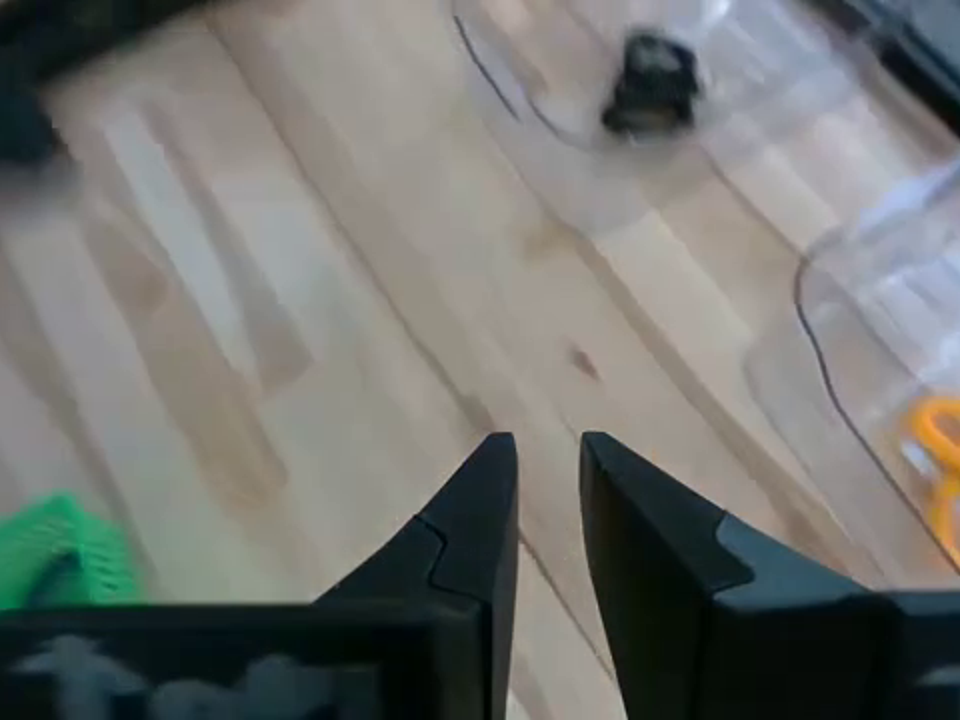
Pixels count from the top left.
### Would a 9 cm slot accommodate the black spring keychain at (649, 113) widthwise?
yes

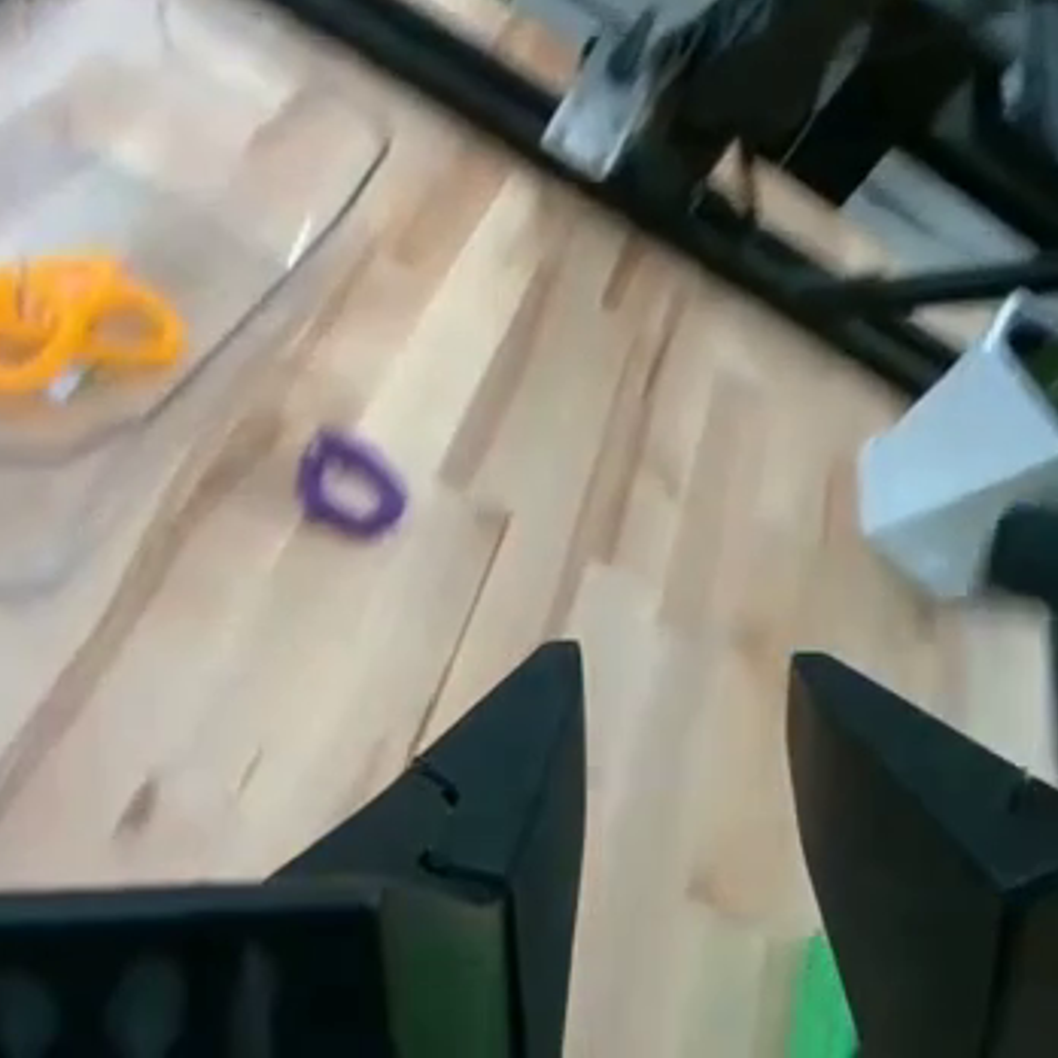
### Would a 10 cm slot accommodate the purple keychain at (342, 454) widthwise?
yes

